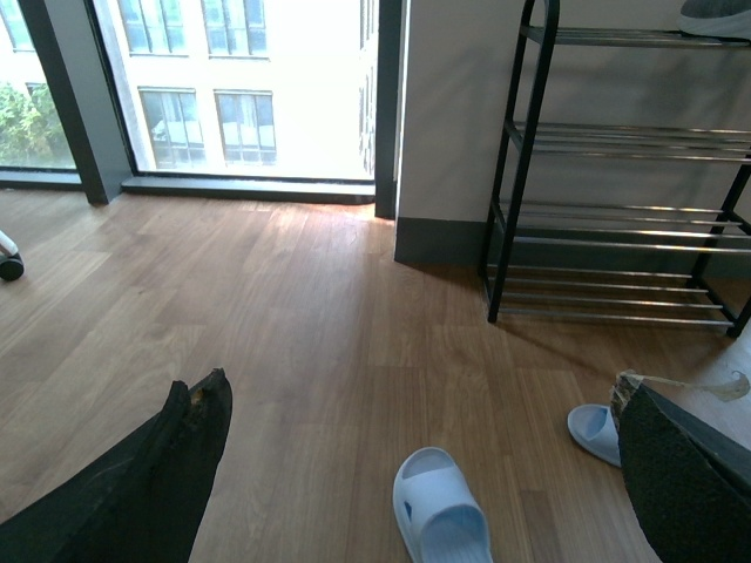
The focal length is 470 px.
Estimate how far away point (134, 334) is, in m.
0.916
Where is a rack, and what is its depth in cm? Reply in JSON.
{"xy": [501, 276], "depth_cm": 90.3}
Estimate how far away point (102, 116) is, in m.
1.429
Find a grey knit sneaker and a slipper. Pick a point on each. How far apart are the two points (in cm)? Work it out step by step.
Grey knit sneaker: at (712, 18), depth: about 68.1 cm
Slipper: at (441, 522), depth: about 55.8 cm
Difference across the image: about 79.3 cm
Depth difference = 68.1 - 55.8 = 12.3 cm
Distance = sqrt(difference across the image^2 + depth difference^2) = sqrt(79.3^2 + 12.3^2) = 80.2 cm
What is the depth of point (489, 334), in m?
0.904
